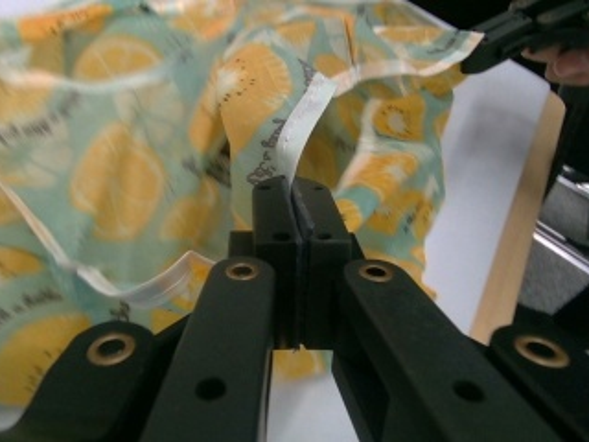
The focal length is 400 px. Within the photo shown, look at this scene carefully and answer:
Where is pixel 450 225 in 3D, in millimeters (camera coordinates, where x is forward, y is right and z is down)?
(286, 106, 3)

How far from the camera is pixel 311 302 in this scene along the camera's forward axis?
0.087m

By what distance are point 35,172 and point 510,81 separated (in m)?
0.466

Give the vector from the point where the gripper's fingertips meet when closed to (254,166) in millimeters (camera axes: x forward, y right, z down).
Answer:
(29, -9, -14)

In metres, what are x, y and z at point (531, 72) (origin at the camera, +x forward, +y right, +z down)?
(0.481, 0.270, -0.170)

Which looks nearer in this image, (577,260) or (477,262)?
(477,262)

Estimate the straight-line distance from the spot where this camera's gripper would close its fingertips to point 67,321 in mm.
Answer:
102

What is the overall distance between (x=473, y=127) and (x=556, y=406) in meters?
0.359

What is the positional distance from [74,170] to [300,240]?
121 mm

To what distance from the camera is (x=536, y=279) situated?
65.29 inches

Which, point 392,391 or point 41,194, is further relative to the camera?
point 41,194

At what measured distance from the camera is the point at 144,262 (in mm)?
163

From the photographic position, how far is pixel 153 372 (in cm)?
5.9

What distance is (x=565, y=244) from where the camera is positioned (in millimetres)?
1842

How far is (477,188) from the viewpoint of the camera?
12.62 inches

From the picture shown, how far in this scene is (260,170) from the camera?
13.7 cm

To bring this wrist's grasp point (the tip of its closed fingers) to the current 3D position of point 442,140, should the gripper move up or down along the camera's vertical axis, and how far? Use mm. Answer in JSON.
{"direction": "up", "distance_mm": 62}

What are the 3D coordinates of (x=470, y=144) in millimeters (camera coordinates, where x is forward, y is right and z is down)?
(354, 149, -65)

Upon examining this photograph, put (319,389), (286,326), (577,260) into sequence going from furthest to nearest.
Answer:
(577,260) → (319,389) → (286,326)

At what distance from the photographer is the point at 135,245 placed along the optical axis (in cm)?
16.2

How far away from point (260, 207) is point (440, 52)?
0.615 ft

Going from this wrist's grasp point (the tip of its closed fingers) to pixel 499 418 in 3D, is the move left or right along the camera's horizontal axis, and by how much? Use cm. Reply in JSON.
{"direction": "right", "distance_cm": 2.8}

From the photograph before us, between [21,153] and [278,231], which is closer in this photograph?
[278,231]

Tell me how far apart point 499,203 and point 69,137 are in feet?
0.975

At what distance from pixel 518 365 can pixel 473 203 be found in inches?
10.64

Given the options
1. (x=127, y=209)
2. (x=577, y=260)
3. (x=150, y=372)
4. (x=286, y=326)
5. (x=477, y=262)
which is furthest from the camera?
(x=577, y=260)

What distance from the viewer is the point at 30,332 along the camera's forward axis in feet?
0.456
